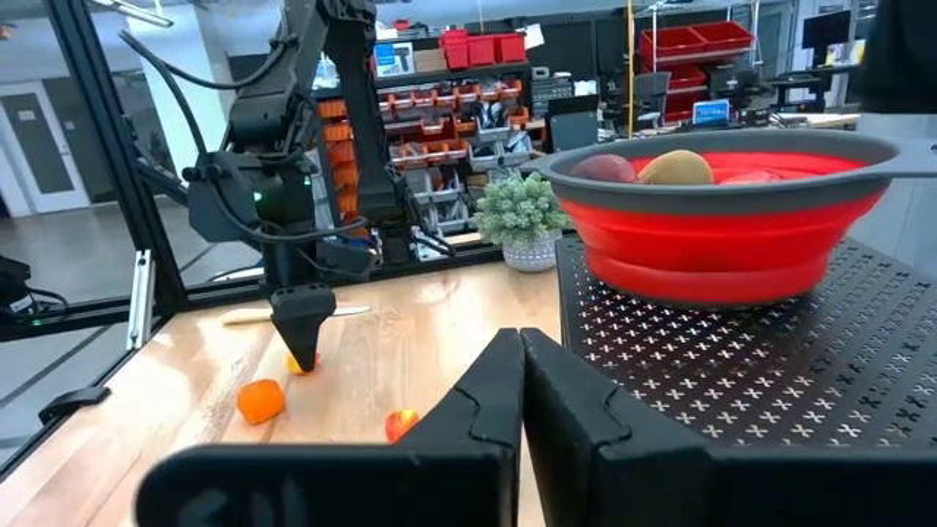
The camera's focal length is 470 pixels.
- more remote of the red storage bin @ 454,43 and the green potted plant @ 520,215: red storage bin
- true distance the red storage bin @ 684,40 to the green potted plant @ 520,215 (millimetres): 4909
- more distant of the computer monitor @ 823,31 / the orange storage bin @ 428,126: computer monitor
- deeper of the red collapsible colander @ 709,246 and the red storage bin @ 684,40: red storage bin
